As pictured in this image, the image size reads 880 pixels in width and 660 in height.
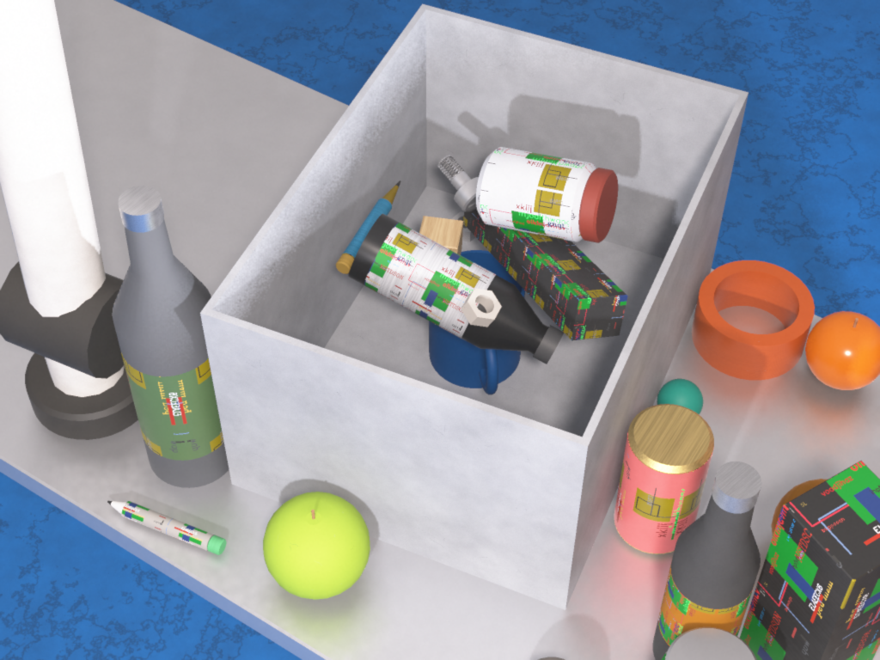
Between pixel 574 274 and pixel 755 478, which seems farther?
pixel 574 274

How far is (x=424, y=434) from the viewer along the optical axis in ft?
3.48

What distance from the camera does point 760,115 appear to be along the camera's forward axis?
8.460 ft

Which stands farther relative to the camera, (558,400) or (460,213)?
(460,213)

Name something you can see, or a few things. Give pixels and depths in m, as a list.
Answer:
- marker [170, 526]: 1.191 m
- jar [546, 195]: 1.184 m

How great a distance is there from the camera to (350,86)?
2.63m

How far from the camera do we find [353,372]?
3.414ft

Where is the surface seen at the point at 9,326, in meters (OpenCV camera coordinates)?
(-0.352, -0.002, 1.195)

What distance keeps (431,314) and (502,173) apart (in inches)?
5.16

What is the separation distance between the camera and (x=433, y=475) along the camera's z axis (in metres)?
1.09

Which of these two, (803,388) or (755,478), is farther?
(803,388)

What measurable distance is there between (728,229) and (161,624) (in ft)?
3.64

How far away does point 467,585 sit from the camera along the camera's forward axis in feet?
3.84

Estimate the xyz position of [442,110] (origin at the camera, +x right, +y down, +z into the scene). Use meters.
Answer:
(0.002, -0.208, 1.381)

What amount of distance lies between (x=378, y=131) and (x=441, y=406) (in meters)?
0.35

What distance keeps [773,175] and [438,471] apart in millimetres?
1546

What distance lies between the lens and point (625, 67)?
125.5 cm

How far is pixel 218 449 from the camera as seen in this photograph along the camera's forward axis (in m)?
1.21
